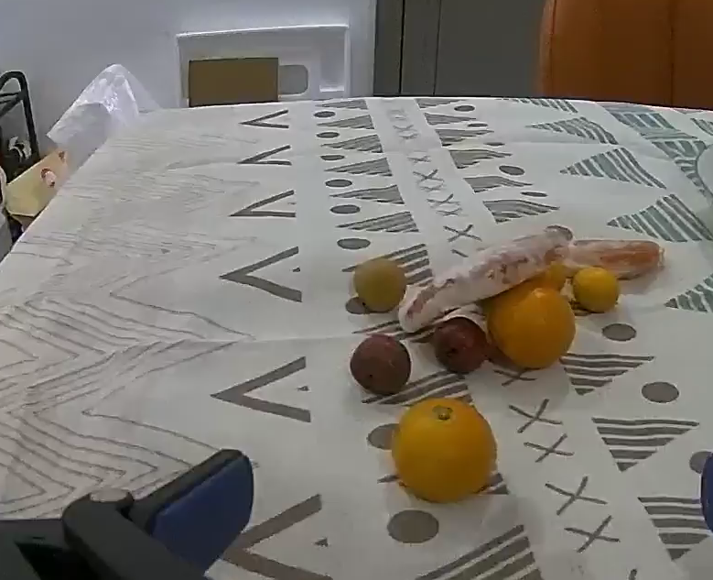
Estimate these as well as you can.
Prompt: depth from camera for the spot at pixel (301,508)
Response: around 24.5 centimeters

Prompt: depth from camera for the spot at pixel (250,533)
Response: around 23.5 centimeters

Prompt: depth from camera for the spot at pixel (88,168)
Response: around 51.4 centimeters

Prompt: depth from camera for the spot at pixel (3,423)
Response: around 27.9 centimeters

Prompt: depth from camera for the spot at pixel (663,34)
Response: around 83.8 centimeters

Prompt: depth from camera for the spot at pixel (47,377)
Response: around 30.7 centimeters

